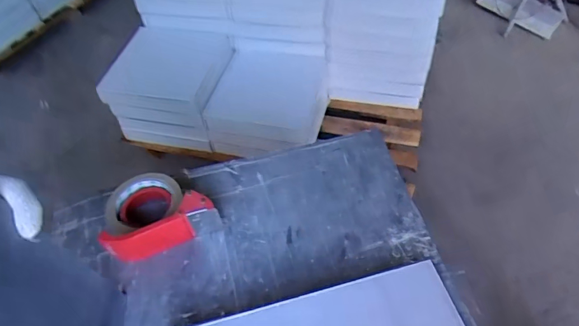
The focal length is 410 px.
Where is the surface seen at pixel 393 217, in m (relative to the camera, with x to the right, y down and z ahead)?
(0.144, 0.075, 0.569)

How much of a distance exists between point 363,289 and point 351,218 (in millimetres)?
125

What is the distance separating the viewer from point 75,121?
1.619m

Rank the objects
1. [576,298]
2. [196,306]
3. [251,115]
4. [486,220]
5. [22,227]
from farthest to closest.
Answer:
[251,115] → [486,220] → [576,298] → [196,306] → [22,227]

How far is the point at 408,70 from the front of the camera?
1365 mm

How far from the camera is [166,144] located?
1.475m

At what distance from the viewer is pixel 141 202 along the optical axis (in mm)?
606

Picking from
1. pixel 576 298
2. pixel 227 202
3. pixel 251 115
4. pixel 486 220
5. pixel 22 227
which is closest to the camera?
pixel 22 227

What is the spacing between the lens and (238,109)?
65.38 inches

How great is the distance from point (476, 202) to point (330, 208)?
1.006m

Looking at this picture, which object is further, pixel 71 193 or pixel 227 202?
pixel 71 193

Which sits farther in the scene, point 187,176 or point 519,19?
point 519,19

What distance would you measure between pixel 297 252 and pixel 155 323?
0.193 metres

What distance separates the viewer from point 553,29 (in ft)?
6.084

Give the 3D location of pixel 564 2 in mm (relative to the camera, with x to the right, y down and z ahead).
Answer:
(1272, -741, 1907)

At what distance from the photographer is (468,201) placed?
1.411 metres

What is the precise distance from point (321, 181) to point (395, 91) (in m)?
0.907

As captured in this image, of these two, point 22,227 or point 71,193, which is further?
point 71,193

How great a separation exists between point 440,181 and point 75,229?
1.176 metres

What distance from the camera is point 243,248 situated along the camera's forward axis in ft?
1.822

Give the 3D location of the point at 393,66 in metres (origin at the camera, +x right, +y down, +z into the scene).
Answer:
(0.345, -0.319, 1.364)

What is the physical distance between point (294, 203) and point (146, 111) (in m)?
0.939

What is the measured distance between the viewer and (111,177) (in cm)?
151.4
